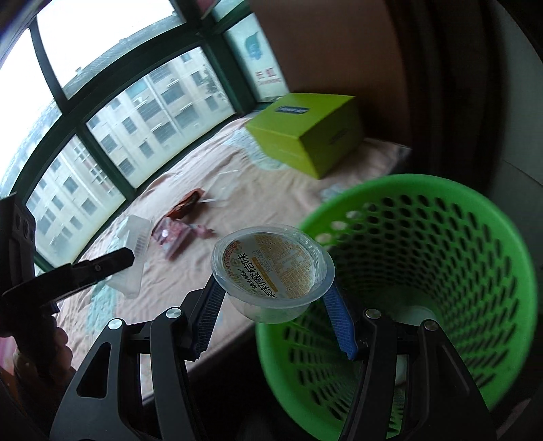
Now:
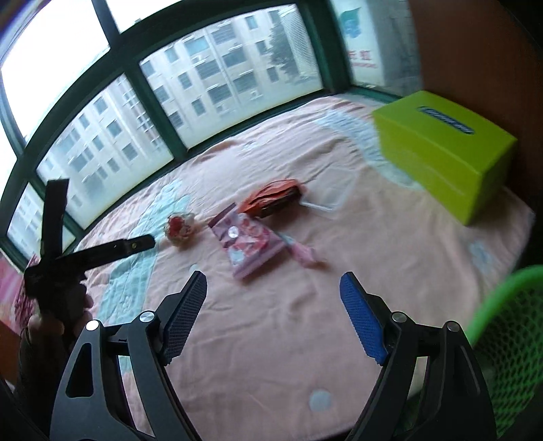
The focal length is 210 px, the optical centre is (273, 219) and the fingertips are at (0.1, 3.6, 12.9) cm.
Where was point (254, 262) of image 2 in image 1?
[175, 245]
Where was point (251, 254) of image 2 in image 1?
[173, 241]
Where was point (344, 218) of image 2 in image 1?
[229, 203]
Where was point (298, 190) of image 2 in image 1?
[198, 193]
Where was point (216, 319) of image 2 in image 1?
[157, 288]
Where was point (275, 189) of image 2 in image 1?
[185, 197]
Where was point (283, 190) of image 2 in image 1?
[189, 196]
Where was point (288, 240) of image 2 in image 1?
[193, 226]
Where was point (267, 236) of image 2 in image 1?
[181, 227]
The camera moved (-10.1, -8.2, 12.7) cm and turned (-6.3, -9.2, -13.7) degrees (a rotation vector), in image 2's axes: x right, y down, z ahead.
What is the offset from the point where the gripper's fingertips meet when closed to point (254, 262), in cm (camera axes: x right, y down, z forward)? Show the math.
In image 1: (175, 245)
Lens distortion: small
Corrected for the turn = (175, 245) rotated by (6.3, 9.2, 13.7) degrees = (213, 203)
Disparity in y = 203 - 262 = -59 px
Pixels from centre = 203 - 219 = -16 px
Depth = (focal length × move down - pixels from centre × move ahead) / disparity = (210 × (-8.2) - (-16) × 12.7) / (-59) = (-1722 - (-203.2)) / (-59) = -1518.8 / (-59) = 25.7 cm
Right of the camera ≈ -2.4 cm
Down from the camera ≈ 5.5 cm
Offset = (right, down, depth) - fingertips = (-2.4, 5.5, 25.7) - (0.1, 3.6, 12.9) = (-2.5, 1.9, 12.8) cm
Between the fingers? no
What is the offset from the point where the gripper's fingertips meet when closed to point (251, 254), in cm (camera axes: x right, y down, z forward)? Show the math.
In image 1: (173, 241)
Lens distortion: small
Corrected for the turn = (173, 241) rotated by (6.3, 9.2, 13.7) degrees = (212, 198)
Disparity in y = 198 - 254 = -56 px
Pixels from centre = 198 - 219 = -21 px
Depth = (focal length × move down - pixels from centre × move ahead) / disparity = (210 × (-8.2) - (-21) × 12.7) / (-56) = (-1722 - (-266.7)) / (-56) = -1455.3 / (-56) = 26.0 cm
Right of the camera = (x - centre x) × depth / focal length = (251 - 273) × 26.0 / 210 = -2.7 cm
Down from the camera = (y - centre y) × depth / focal length = (254 - 219) × 26.0 / 210 = 4.3 cm
Offset = (right, down, depth) - fingertips = (-2.7, 4.3, 26.0) - (0.1, 3.6, 12.9) = (-2.8, 0.7, 13.1) cm
Between the fingers? no
